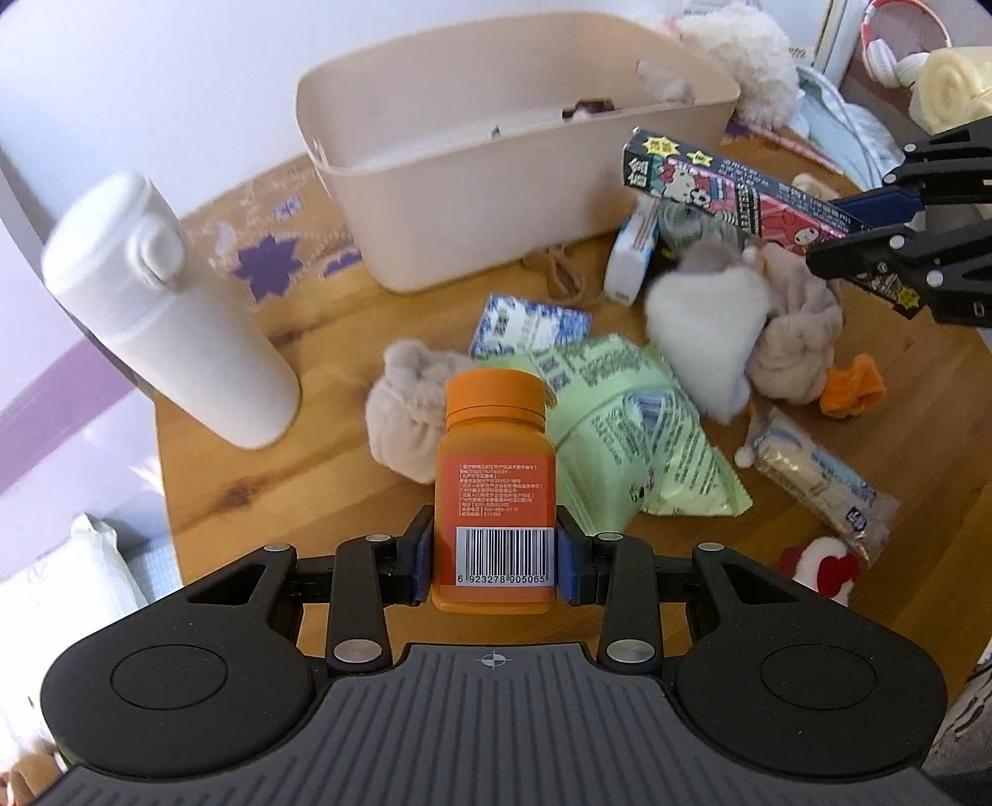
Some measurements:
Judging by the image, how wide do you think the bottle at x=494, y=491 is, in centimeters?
~3.3 cm
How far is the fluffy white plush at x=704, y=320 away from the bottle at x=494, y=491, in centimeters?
~14.4 cm
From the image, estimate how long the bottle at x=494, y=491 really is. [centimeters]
~7.0 cm
